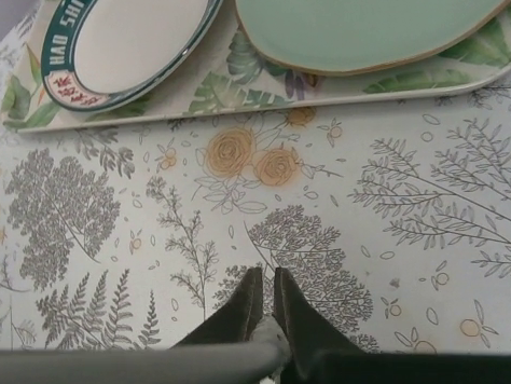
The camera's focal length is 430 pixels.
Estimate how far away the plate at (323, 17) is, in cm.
26.9
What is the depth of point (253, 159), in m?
0.29
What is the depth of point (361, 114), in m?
0.26
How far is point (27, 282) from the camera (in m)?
0.34
